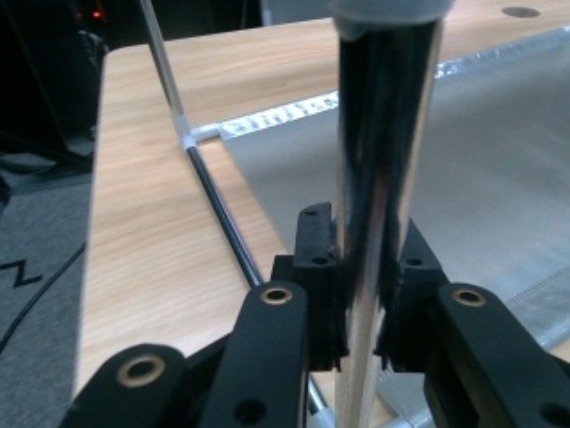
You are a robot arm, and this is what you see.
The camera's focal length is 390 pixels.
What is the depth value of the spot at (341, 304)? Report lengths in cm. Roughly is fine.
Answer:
roughly 8 cm
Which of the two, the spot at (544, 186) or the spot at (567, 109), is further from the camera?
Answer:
the spot at (567, 109)
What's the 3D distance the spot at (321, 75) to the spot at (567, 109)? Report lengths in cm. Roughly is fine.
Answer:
roughly 23 cm
